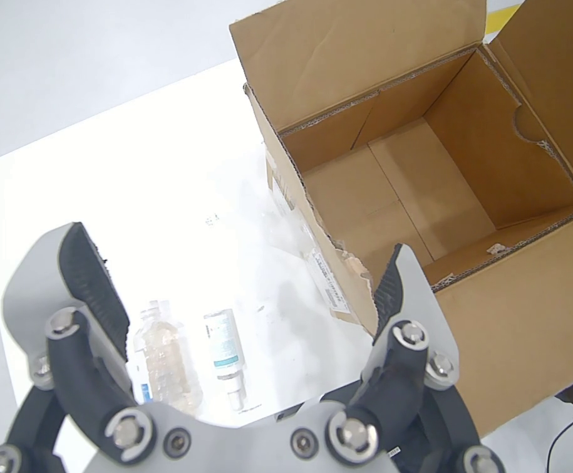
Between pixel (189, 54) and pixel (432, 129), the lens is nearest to pixel (432, 129).
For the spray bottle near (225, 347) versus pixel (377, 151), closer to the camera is the spray bottle near (225, 347).
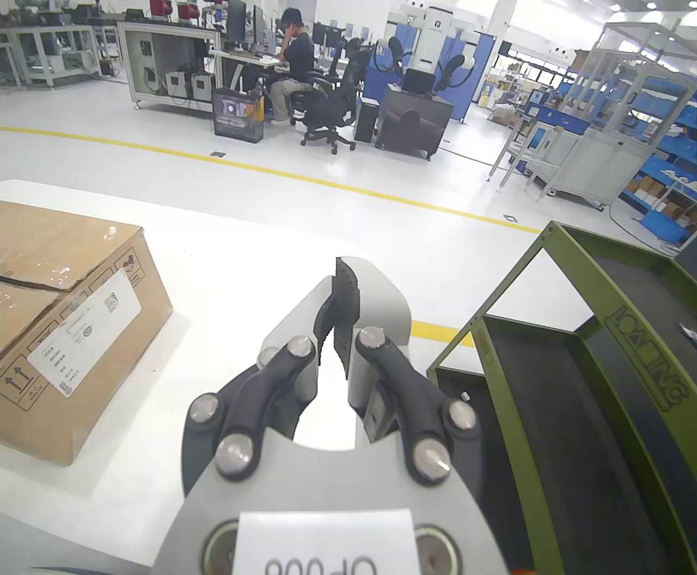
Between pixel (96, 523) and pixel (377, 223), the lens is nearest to pixel (96, 523).
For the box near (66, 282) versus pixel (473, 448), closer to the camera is pixel (473, 448).
